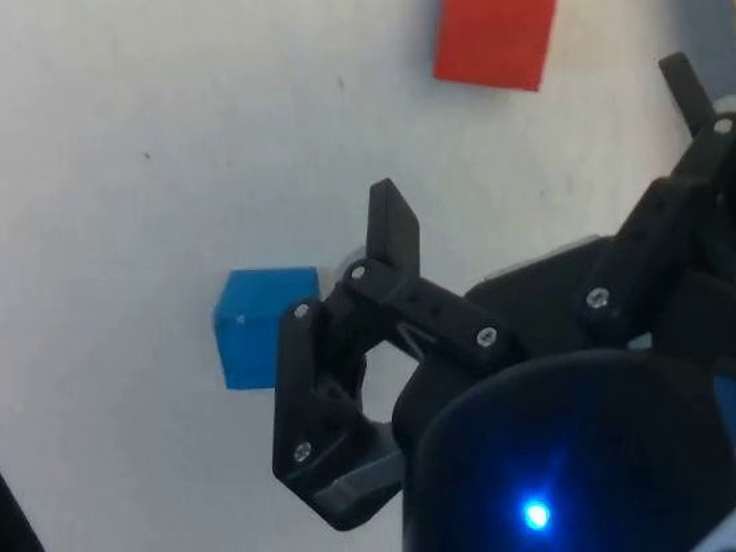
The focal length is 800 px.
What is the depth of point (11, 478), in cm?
55.7
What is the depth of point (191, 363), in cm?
50.6
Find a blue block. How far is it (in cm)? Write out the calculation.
Location: (258, 295)
Opposite edges: (264, 269), (268, 387)
Span in pixels = √((268 − 264)² + (387 − 269)²) = 118 px
True span ≈ 6.7 cm
Distance = focal length × true span ÷ span in pixels = 800 × 6.7 ÷ 118 = 45.4 cm
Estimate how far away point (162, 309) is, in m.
0.486
